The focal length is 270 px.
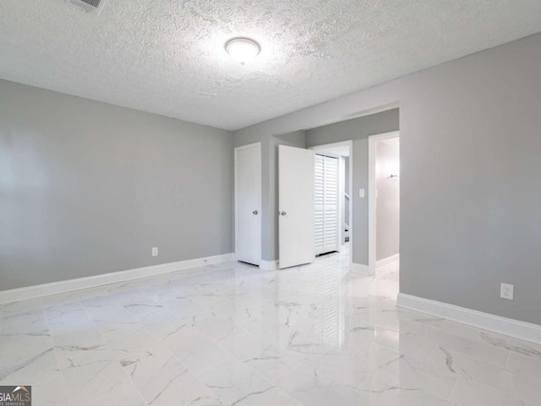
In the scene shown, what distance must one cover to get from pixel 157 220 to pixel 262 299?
6.86 feet

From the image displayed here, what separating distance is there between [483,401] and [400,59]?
2.58m

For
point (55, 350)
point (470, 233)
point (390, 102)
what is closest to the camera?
point (55, 350)

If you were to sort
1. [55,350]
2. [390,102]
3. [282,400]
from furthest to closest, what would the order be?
[390,102] > [55,350] > [282,400]

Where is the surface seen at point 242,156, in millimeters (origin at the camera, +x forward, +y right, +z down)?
(4782, -489, -833)

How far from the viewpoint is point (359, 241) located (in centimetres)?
412

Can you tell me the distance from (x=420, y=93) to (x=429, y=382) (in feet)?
8.10

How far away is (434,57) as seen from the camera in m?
2.38

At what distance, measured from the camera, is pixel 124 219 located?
3734 mm

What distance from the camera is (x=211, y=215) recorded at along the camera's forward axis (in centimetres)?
467

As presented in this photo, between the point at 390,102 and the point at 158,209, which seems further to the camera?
the point at 158,209

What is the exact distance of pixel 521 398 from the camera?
145cm

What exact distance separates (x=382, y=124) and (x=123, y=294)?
13.4 ft

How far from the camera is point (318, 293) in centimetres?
321

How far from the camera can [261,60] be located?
2.45 meters

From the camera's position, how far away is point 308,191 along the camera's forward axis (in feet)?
15.2

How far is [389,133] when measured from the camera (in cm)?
379

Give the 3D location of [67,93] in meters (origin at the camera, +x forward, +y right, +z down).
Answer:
(3.26, -2.44, -1.32)

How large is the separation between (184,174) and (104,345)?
109 inches

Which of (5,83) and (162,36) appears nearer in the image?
(162,36)

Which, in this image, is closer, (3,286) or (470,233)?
(470,233)

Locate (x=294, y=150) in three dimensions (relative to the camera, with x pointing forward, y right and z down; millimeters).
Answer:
(4463, 402, -875)

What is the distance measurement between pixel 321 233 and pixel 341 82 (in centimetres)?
321
